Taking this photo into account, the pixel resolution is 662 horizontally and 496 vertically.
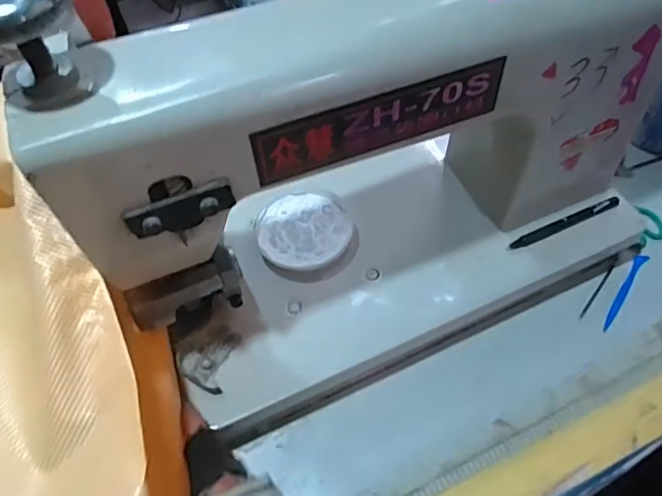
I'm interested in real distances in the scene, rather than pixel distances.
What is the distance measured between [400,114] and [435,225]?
207 mm

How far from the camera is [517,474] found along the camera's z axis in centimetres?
43.0

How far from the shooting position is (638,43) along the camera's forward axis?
353mm

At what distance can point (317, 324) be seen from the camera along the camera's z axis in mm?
455

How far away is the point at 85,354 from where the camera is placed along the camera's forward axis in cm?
31.7

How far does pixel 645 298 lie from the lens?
20.46 inches

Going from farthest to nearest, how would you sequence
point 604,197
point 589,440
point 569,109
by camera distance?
point 604,197 > point 589,440 > point 569,109

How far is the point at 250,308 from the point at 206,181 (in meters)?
0.186

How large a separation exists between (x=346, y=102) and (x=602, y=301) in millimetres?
357

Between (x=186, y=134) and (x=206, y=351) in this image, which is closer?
(x=186, y=134)

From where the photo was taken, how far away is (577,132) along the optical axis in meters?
0.414

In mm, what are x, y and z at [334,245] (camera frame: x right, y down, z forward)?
(4, -3, 495)

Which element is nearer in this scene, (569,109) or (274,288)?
(569,109)

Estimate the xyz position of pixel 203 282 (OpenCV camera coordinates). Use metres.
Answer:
(-0.095, 0.025, 0.401)

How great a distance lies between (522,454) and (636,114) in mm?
295

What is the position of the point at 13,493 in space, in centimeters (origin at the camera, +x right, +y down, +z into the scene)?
(-16.3, 12.5, 28.9)

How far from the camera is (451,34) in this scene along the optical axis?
30.0 centimetres

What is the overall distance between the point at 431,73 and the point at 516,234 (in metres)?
0.234

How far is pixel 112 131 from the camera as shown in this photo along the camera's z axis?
0.847 feet

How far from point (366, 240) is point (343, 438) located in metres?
0.172

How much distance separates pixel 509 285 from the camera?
46.0 cm

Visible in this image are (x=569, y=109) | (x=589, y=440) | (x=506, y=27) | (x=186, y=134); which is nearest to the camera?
(x=186, y=134)
